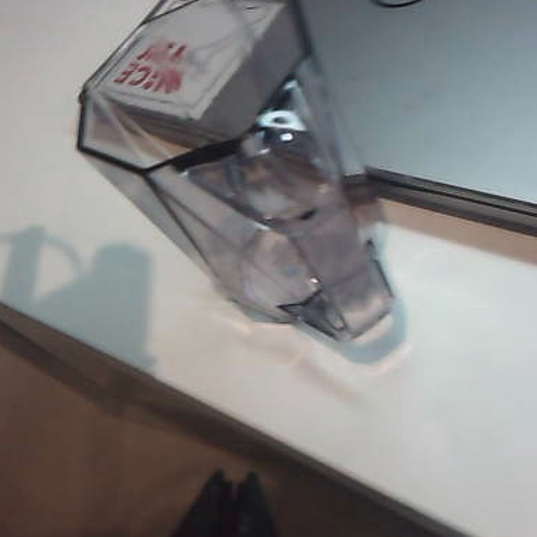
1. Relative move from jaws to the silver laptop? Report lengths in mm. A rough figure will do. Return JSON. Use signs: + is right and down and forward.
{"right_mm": 99, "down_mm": -9, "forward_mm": 198}
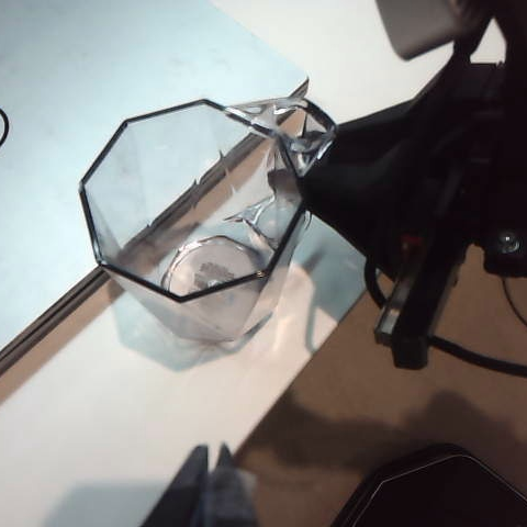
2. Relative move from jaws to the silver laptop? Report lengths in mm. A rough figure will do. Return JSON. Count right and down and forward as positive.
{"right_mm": -135, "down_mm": -28, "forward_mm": 241}
